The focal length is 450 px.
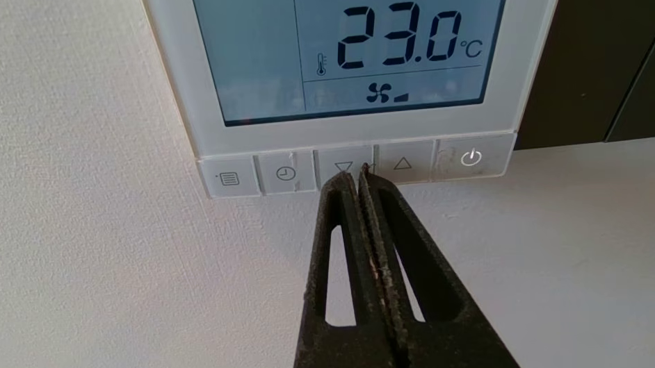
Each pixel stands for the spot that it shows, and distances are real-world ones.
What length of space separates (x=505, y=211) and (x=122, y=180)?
136 millimetres

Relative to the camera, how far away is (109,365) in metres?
0.214

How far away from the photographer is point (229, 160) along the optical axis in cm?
11.5

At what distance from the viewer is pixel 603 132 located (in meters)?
0.132

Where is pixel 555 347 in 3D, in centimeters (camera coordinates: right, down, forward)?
(11.6, 8.4, 23.2)

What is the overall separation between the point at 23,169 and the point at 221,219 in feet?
0.215

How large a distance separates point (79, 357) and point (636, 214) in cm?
25.1

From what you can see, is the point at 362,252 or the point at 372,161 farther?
the point at 372,161

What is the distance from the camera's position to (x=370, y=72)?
0.105 metres

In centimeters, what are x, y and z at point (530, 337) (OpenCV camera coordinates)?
(10.0, 7.6, 22.3)

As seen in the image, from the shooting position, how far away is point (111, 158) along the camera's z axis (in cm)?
13.8

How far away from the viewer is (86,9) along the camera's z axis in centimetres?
10.9

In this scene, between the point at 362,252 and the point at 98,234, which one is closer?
the point at 362,252

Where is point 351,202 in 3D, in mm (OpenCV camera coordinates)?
(6, 5, 113)

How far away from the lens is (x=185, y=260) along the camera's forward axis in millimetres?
170

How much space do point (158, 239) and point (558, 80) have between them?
137 millimetres

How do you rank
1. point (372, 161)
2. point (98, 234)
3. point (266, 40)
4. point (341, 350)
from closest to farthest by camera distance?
point (341, 350), point (266, 40), point (372, 161), point (98, 234)

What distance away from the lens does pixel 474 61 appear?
106 mm

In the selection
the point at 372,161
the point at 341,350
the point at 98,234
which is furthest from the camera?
the point at 98,234

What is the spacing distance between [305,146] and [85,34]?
2.53 inches

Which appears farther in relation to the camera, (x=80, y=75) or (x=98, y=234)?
(x=98, y=234)

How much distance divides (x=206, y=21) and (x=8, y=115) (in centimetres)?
7.5

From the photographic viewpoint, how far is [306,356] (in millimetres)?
76
